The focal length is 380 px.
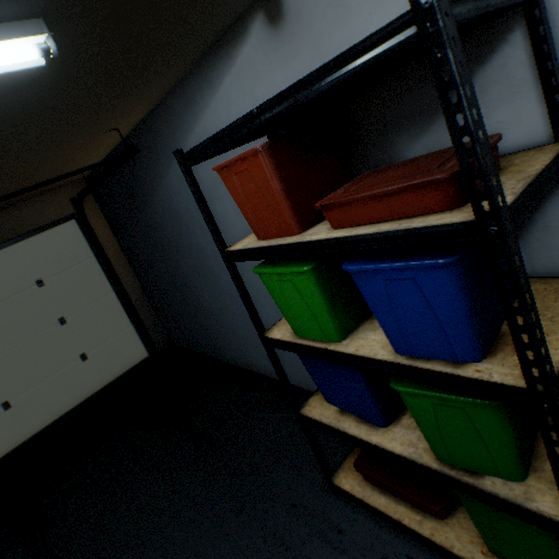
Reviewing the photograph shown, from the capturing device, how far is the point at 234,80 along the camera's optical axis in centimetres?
202

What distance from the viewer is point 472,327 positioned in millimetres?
1146

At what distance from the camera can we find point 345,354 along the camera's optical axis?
1513 millimetres

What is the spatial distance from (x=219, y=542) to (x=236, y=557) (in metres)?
0.16

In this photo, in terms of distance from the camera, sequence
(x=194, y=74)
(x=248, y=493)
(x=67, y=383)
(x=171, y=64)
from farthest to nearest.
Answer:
(x=67, y=383) > (x=248, y=493) > (x=194, y=74) > (x=171, y=64)

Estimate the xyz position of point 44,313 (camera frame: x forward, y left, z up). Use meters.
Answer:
(4.29, 2.75, -0.38)

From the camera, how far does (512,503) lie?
4.26 ft

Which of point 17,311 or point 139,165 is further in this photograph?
point 17,311

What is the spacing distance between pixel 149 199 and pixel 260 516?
2.70 metres

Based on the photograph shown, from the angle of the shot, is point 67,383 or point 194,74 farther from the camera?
point 67,383

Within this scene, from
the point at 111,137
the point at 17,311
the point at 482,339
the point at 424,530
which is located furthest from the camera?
the point at 17,311

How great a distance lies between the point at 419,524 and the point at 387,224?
1452 millimetres

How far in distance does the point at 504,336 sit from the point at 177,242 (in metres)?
2.88

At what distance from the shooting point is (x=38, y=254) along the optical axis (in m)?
4.24

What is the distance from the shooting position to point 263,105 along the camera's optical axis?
115 centimetres

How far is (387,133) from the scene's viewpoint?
1596mm

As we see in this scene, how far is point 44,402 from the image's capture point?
432 cm

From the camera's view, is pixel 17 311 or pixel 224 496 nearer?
pixel 224 496

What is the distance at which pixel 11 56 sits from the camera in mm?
1008

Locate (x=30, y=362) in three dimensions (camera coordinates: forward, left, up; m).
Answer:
(4.21, 2.84, -0.93)

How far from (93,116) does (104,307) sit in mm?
3024

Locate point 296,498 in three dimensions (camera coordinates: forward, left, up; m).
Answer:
(2.31, -0.08, -1.24)

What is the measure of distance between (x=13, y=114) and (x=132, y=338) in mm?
3710
